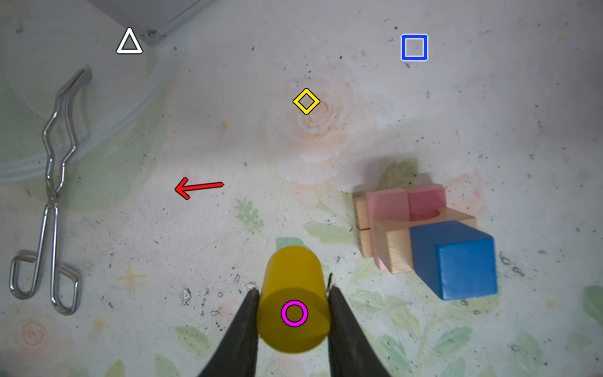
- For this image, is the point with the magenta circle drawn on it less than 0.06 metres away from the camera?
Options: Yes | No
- No
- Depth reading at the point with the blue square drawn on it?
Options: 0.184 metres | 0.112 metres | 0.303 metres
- 0.184 metres
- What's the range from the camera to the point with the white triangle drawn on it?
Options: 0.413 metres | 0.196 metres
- 0.196 metres
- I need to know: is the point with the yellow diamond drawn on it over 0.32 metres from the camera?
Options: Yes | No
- No
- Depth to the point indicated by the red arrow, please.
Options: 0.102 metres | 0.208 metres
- 0.208 metres
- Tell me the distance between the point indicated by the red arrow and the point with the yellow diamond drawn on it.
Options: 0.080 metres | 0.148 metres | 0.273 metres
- 0.148 metres
